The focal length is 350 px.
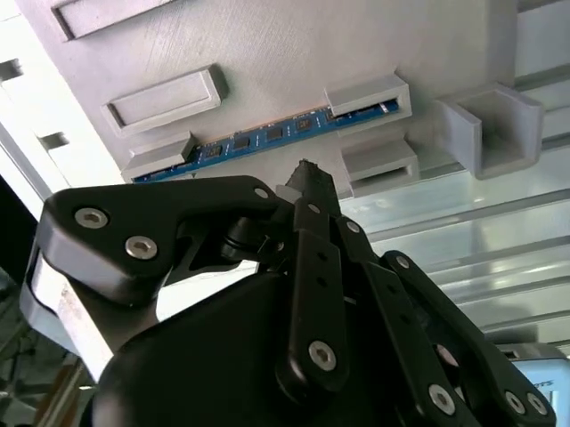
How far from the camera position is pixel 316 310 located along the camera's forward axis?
0.252 ft

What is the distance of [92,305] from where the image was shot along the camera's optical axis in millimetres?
71

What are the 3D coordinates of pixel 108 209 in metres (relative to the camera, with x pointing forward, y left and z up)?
(0.082, 0.041, 0.000)

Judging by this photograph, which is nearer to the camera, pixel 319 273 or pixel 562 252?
pixel 319 273

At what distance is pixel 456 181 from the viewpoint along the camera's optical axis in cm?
21.5

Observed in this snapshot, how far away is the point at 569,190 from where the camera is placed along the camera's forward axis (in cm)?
21.9

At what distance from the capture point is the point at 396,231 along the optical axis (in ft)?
0.77

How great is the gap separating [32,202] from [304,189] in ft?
0.61

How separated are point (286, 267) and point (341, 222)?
4.0 centimetres

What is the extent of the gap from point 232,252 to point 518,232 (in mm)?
214

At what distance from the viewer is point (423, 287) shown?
0.11m

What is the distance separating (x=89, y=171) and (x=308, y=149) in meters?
0.13

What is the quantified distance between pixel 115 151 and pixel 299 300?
163 mm

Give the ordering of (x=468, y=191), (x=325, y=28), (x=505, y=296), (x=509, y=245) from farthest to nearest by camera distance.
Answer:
(x=505, y=296), (x=509, y=245), (x=468, y=191), (x=325, y=28)

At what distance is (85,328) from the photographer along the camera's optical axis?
0.230 ft

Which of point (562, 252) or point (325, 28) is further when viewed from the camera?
point (562, 252)

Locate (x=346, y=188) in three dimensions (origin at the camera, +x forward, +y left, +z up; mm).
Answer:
(210, -38, 13)

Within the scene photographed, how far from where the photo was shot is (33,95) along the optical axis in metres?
0.18

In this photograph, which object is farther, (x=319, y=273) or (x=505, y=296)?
(x=505, y=296)

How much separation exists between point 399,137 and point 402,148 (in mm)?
12

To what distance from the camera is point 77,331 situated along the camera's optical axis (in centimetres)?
7.3

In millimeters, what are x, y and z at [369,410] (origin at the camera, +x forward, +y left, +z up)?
(68, -17, -39)

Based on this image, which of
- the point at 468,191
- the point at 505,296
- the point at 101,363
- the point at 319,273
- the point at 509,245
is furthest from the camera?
the point at 505,296
